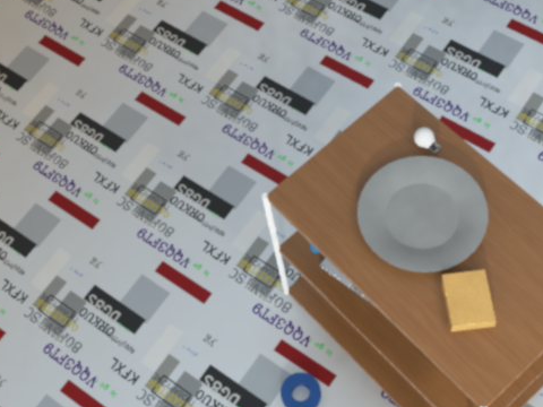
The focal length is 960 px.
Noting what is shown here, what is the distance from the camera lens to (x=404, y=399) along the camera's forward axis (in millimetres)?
1668

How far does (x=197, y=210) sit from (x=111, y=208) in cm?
17.4

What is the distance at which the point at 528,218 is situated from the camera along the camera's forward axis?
1.375m

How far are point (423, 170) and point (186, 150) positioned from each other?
66.7cm

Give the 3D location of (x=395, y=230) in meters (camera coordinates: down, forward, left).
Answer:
(0.038, 1.382, -0.178)

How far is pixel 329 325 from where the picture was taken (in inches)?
68.51

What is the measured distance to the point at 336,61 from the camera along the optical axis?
2.006 metres

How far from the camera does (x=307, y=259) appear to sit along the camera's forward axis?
1590 millimetres

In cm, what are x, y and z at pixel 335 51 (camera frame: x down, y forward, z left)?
(-32.1, 201.8, -13.5)

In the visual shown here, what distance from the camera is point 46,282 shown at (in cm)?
184.6

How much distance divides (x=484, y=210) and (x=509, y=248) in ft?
0.205

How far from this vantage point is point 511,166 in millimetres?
1860

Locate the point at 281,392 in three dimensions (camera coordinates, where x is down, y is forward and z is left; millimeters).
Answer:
(332, 1688, -17)

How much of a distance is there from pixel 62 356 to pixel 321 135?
0.663m

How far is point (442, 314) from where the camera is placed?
1324mm

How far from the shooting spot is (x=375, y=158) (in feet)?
4.727
